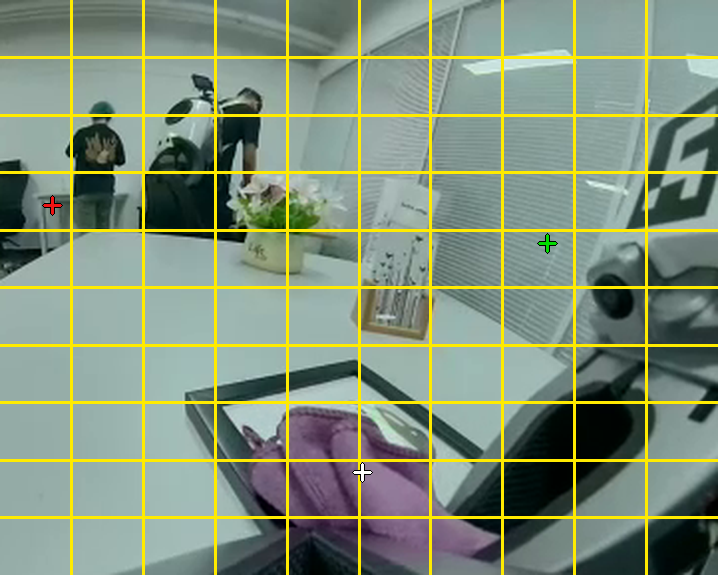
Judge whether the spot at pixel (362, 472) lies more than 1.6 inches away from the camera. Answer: Yes.
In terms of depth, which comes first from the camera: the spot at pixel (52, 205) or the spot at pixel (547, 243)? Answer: The spot at pixel (547, 243).
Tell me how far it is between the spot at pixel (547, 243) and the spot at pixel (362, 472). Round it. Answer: Approximately 54 inches.
